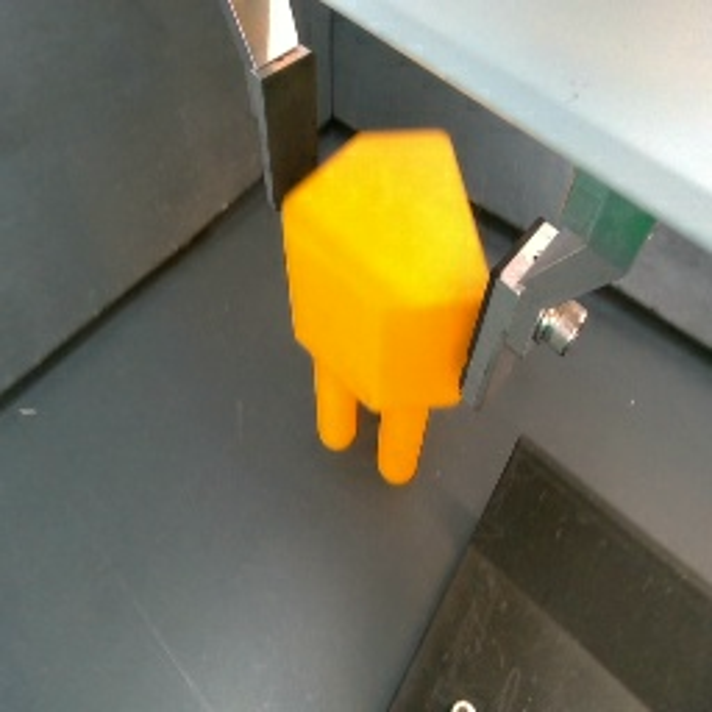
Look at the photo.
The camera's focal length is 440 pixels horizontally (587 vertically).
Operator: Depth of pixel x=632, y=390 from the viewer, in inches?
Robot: around 8.9in
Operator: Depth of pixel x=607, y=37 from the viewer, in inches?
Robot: around 2.4in
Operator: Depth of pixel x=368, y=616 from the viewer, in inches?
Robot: around 6.9in
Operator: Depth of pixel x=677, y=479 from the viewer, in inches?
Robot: around 8.0in
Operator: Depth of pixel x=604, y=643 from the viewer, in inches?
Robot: around 6.3in
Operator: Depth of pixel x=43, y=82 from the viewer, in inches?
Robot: around 8.8in
